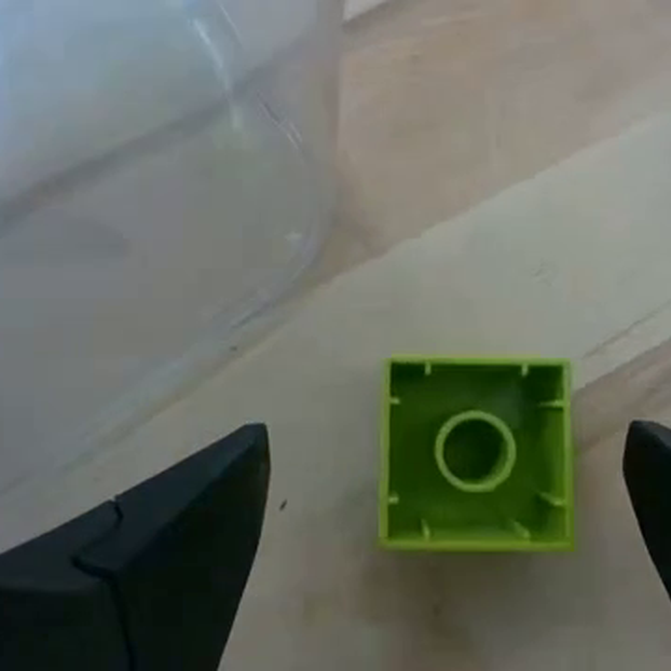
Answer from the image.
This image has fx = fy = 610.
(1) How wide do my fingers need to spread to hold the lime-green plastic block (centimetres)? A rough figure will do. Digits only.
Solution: 3
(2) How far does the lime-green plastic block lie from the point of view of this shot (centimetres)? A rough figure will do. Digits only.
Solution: 10
